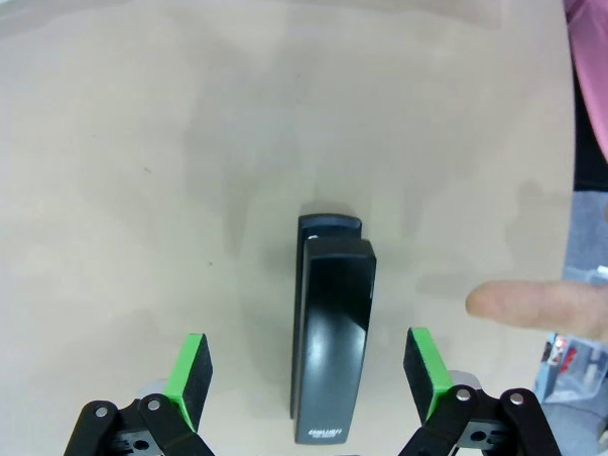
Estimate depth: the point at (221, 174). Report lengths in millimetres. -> Around 182 mm.
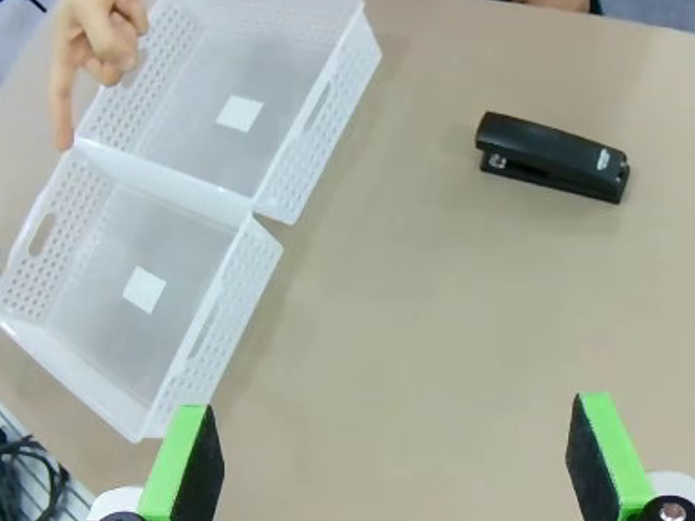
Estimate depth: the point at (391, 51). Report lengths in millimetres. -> Around 615 mm.
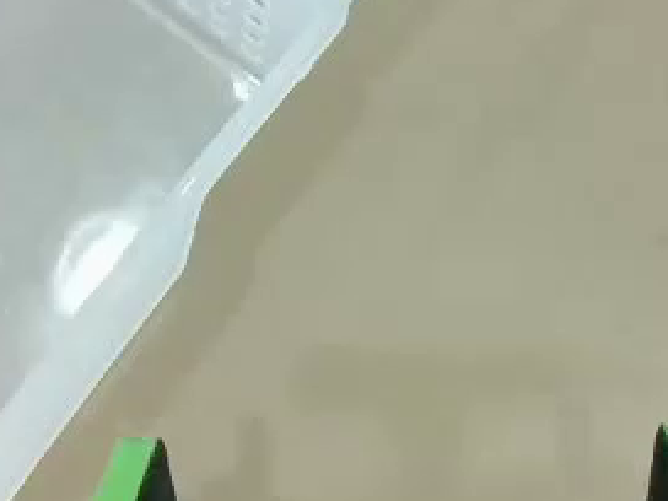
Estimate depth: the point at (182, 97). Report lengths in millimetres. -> Around 263 mm.
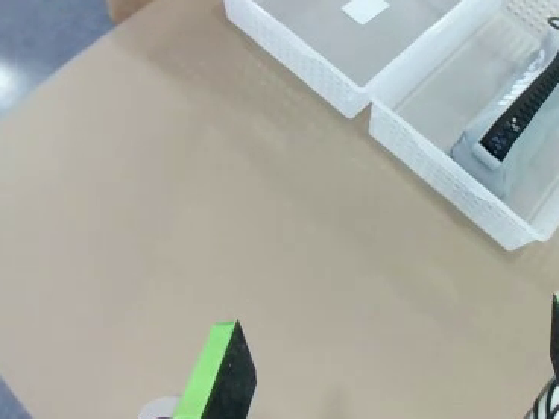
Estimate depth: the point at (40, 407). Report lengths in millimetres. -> Around 457 mm.
